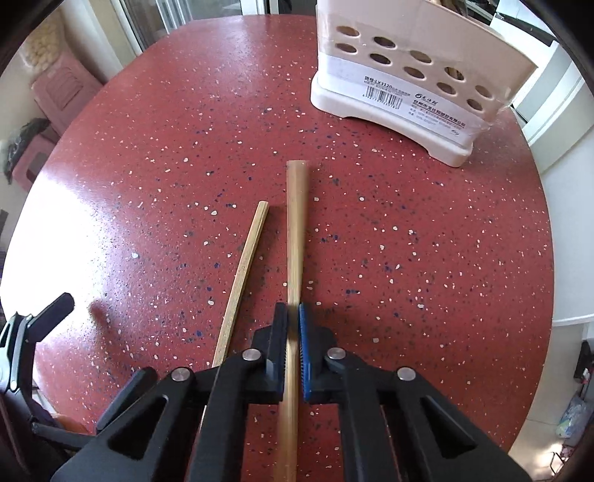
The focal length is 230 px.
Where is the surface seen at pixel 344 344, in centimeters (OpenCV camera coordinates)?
(3.0, 5.1, 11.9)

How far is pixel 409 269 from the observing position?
0.128 m

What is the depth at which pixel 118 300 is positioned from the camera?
128 millimetres

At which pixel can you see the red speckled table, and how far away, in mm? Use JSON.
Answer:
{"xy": [426, 241], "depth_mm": 132}

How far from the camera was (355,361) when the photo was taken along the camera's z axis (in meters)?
0.074

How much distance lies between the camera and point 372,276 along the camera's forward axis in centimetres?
12.8

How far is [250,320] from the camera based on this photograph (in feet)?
0.407

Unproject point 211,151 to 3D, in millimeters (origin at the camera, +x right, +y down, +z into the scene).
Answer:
(-61, -79, 156)

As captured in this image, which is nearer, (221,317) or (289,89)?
(221,317)

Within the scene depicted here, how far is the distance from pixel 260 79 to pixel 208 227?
0.168 metres

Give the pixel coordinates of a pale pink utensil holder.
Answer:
(415, 74)

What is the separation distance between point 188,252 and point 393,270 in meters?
0.128

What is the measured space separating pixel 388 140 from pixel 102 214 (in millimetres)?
250

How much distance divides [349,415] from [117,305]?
6.36 inches

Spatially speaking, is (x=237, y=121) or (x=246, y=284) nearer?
(x=246, y=284)

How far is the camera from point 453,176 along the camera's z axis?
14.6 centimetres

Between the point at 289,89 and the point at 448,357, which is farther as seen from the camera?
the point at 289,89

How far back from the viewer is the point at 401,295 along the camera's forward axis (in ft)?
0.408

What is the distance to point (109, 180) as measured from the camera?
0.517 ft
